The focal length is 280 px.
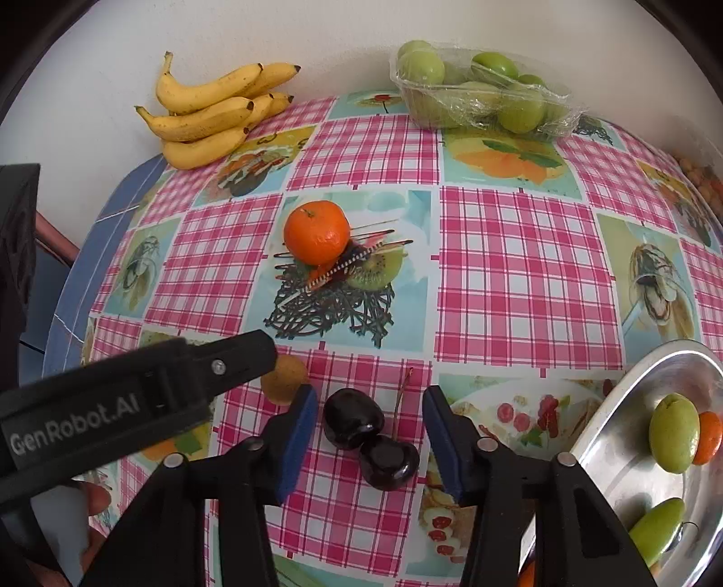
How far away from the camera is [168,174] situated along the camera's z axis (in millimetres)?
303

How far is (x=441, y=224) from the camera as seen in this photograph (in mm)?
169

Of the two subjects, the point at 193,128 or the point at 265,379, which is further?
the point at 193,128

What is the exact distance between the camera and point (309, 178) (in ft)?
0.68

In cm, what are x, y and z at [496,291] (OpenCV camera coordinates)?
(7.4, -1.5, 14.6)

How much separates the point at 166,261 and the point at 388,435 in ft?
0.83

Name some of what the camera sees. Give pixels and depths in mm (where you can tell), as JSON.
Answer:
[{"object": "orange", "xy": [317, 232], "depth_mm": 149}, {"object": "steel bowl", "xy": [633, 397]}]

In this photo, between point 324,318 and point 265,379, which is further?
point 324,318

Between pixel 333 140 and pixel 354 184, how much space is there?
8.2 centimetres

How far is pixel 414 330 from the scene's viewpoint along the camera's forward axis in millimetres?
148

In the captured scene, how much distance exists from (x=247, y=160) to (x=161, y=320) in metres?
0.19

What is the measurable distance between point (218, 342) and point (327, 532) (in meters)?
0.11

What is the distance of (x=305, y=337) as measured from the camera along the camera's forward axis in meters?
0.16

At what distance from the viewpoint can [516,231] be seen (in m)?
0.16

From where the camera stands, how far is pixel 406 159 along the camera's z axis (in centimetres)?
19.6

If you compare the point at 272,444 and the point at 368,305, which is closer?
the point at 272,444

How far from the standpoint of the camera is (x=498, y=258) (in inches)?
5.99

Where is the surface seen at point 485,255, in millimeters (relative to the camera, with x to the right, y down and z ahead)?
(72, -38, 154)
